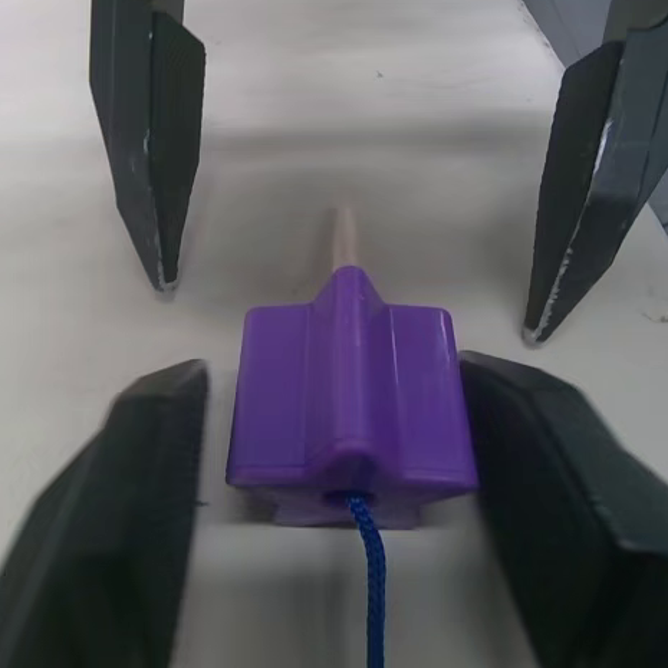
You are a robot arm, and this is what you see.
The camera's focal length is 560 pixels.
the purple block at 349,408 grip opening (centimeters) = 3.2
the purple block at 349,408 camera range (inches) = 2.7
